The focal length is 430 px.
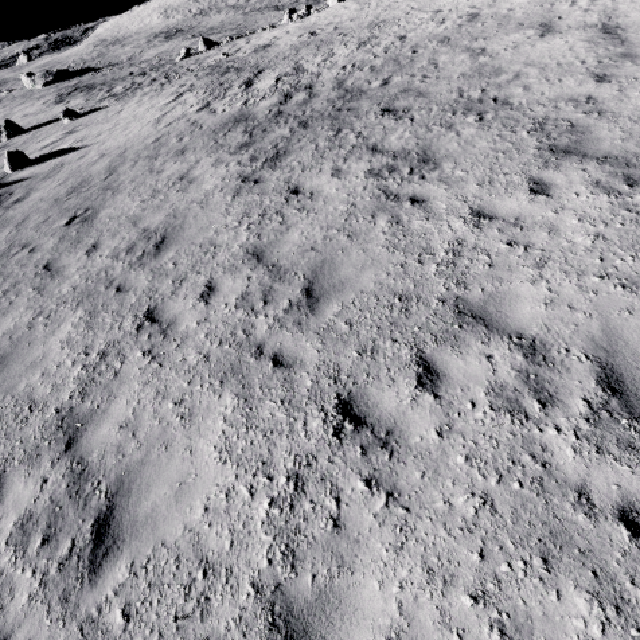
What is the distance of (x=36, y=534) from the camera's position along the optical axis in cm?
503

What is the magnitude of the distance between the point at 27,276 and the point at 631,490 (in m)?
11.1

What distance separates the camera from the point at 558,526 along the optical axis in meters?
3.88

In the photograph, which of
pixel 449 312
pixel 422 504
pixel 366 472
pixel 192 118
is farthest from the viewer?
pixel 192 118

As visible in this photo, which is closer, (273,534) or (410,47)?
(273,534)

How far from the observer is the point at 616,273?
5541 millimetres

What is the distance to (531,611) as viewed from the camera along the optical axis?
352 centimetres

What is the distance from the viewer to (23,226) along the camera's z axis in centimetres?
1176

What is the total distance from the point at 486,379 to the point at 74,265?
871cm

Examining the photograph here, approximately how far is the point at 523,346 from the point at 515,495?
1.83m

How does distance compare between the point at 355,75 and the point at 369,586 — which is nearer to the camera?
the point at 369,586

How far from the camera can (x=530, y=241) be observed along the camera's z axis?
6.37 metres

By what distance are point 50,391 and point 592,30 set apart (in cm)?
1490

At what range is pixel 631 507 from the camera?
384 centimetres

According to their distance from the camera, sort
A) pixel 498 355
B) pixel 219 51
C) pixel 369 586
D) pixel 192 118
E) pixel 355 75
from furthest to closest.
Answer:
pixel 219 51, pixel 192 118, pixel 355 75, pixel 498 355, pixel 369 586

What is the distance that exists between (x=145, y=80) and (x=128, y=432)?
4052 cm

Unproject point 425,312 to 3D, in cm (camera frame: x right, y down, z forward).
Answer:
(146, -11, 599)

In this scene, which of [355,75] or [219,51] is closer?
[355,75]

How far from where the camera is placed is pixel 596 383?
4660 mm

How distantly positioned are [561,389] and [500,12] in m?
15.8

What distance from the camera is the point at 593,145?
7.54 metres

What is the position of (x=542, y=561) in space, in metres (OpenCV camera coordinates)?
(1.89, 2.05, 3.73)

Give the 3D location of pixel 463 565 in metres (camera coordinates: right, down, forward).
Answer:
(1.25, 2.15, 3.84)
